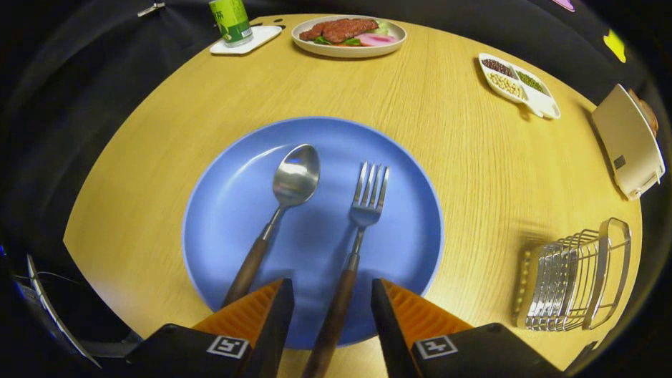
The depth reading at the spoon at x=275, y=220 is 18.1 centimetres.
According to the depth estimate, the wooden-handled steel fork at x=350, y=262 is 15.9 centimetres from the camera.
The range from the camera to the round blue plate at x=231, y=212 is 18.9 centimetres.
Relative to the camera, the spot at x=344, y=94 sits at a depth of 26.7 centimetres.
